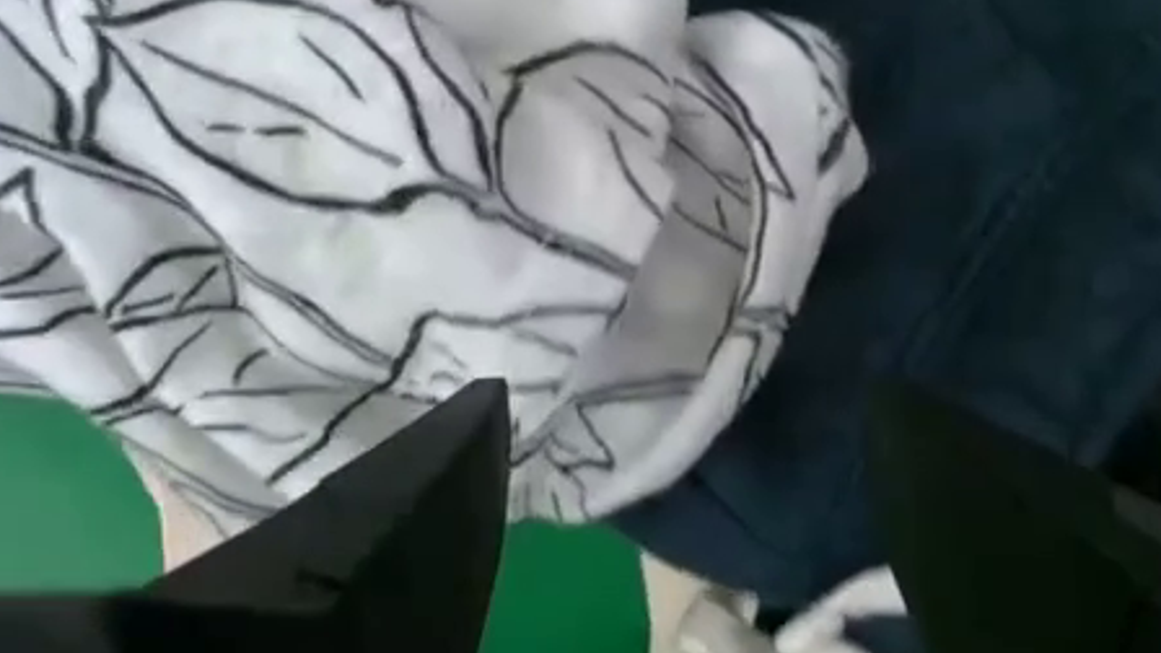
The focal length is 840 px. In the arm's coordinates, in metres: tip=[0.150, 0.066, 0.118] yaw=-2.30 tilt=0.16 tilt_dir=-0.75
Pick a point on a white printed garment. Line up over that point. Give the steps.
White printed garment: at (283, 146)
Where the gripper would land: (680, 354)
Error right in the image ≈ -0.058 m
Error up in the image ≈ 0.034 m
Image right, in the arm's axes = (cos(yaw), sin(yaw)) = (cos(-2.30), sin(-2.30)) = (-0.666, -0.746)
Image up, in the arm's axes = (-sin(yaw), cos(yaw)) = (0.746, -0.666)
Move = error right × image right + error up × image up = -0.058 × (-0.666, -0.746) + 0.034 × (0.746, -0.666) = (0.064, 0.021) m
Target = tip + move = (0.150, 0.066) + (0.064, 0.021) = (0.214, 0.087) m
Distance to move = √(0.064² + 0.021²) = 0.067 m
Lined up already (within 0.02 m)? 0.067 ≥ 0.02, so no
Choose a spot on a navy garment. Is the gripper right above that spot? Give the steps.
Navy garment: at (1118, 102)
Where the gripper would land: (680, 354)
Error right in the image ≈ 0.077 m
Error up in the image ≈ 0.041 m
Image right, in the arm's axes = (cos(yaw), sin(yaw)) = (cos(-2.30), sin(-2.30)) = (-0.666, -0.746)
Image up, in the arm's axes = (-sin(yaw), cos(yaw)) = (0.746, -0.666)
Move = error right × image right + error up × image up = 0.077 × (-0.666, -0.746) + 0.041 × (0.746, -0.666) = (-0.021, -0.085) m
Target = tip + move = (0.150, 0.066) + (-0.021, -0.085) = (0.129, -0.019) m
Distance to move = √((-0.021)² + (-0.085)²) = 0.088 m
Lined up (within 0.02 m)? 0.088 ≥ 0.02, so no
